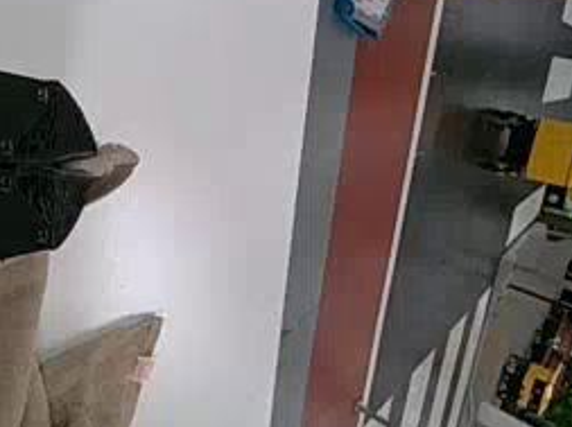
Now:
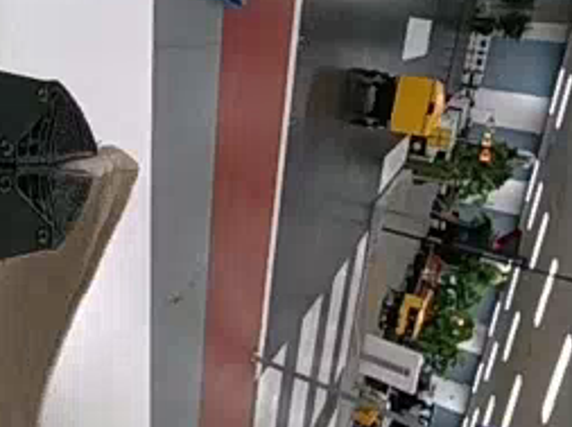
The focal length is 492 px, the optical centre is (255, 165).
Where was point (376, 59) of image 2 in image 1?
[512, 100]
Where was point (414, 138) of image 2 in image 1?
[552, 189]
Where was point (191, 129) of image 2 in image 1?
[314, 160]
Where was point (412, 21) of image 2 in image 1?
[556, 61]
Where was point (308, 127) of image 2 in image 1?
[434, 168]
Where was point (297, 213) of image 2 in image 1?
[415, 258]
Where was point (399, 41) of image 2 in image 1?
[540, 82]
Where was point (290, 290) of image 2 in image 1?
[401, 340]
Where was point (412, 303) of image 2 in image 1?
[539, 375]
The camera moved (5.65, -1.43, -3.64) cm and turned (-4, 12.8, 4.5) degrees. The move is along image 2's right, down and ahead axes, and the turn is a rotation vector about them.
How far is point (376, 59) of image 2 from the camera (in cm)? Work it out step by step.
In image 1: (512, 100)
Lens distortion: small
Without the rotation = (512, 100) rotated by (4, -12.8, -4.5) degrees = (381, 57)
Shift in x = 381 - 376 = 5 px, too small to triangulate
Depth by eye ≈ 515.6 cm
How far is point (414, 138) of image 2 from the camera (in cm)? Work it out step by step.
In image 1: (552, 189)
Lens distortion: small
Without the rotation = (552, 189) rotated by (4, -12.8, -4.5) degrees = (418, 137)
Shift in x = 418 - 414 = 4 px, too small to triangulate
Depth by eye ≈ 864.2 cm
